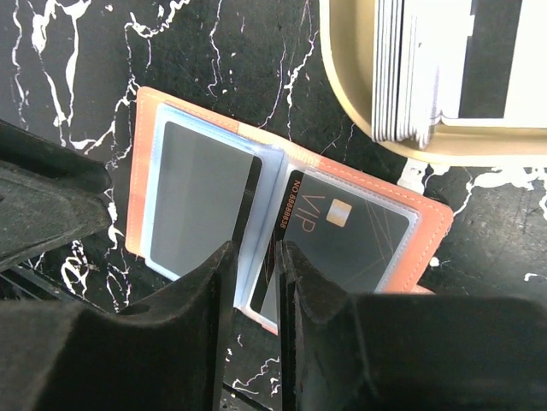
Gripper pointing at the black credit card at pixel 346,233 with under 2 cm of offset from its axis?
no

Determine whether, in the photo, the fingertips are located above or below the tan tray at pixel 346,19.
below

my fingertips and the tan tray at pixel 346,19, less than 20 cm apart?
yes

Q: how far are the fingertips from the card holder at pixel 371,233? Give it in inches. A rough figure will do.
2 in

